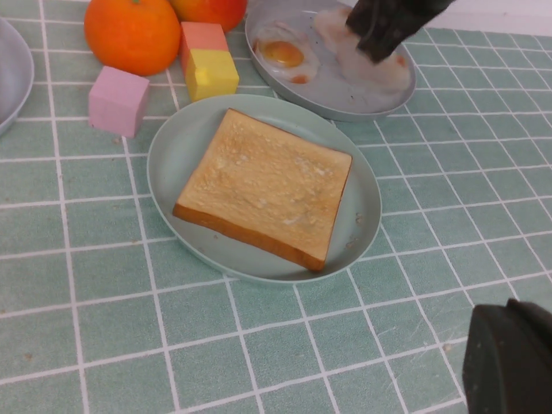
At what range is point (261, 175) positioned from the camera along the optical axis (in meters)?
0.40

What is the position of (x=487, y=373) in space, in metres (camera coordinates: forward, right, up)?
(0.097, 0.040, -0.032)

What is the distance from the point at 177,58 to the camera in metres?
0.49

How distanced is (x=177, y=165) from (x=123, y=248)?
8.5 centimetres

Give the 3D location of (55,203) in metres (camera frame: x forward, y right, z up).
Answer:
(0.363, -0.149, 0.002)

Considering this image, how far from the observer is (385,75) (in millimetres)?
564

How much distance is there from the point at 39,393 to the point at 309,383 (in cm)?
15.6

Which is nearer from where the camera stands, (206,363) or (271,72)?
(206,363)

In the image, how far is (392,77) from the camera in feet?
1.84

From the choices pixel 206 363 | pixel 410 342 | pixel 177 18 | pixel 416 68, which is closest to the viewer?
pixel 206 363

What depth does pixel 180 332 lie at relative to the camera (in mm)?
329

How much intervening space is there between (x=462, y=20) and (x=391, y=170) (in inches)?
13.67

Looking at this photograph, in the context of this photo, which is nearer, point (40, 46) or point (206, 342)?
point (206, 342)

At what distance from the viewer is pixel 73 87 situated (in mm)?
435

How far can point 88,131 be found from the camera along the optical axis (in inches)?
16.16

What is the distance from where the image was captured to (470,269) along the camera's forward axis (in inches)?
16.97

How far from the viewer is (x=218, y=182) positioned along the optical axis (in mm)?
389

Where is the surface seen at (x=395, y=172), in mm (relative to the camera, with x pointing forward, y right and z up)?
(482, 112, 32)

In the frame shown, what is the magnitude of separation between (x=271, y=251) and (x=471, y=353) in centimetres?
27.4

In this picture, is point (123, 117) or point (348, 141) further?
point (348, 141)

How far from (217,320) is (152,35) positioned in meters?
0.24

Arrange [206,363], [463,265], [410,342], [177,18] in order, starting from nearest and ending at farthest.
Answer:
1. [206,363]
2. [410,342]
3. [463,265]
4. [177,18]

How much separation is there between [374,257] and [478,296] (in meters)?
0.09
